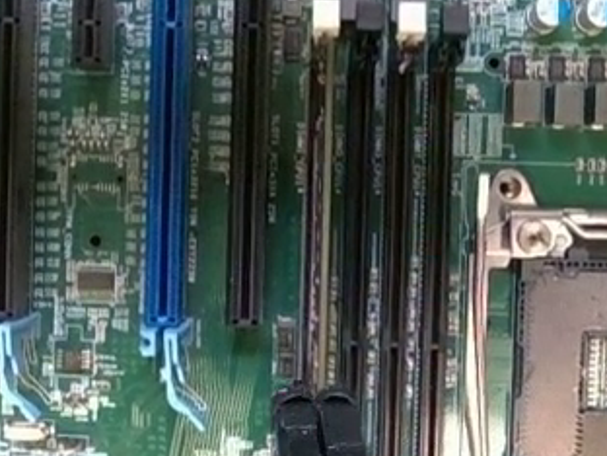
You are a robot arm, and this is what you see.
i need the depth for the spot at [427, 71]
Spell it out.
twenty centimetres
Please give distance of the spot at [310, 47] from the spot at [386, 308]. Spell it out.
seven centimetres
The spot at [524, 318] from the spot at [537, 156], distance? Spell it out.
four centimetres
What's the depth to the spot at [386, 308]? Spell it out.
twenty centimetres
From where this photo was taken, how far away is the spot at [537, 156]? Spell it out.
twenty centimetres
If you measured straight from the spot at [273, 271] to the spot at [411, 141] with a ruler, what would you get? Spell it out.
five centimetres
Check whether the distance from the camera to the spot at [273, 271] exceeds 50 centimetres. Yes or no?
no
